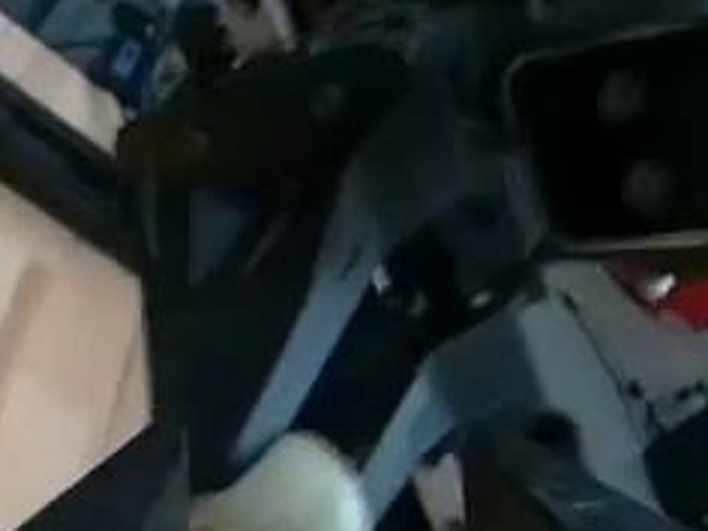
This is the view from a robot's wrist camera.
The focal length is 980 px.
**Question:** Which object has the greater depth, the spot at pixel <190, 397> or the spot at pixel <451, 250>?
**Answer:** the spot at pixel <451, 250>

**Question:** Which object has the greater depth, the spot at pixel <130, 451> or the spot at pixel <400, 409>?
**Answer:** the spot at pixel <400, 409>

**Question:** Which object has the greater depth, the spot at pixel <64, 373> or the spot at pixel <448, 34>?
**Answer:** the spot at pixel <64, 373>

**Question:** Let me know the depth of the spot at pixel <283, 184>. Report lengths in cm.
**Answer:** 16 cm

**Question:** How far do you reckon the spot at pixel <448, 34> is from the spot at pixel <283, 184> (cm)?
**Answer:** 4 cm

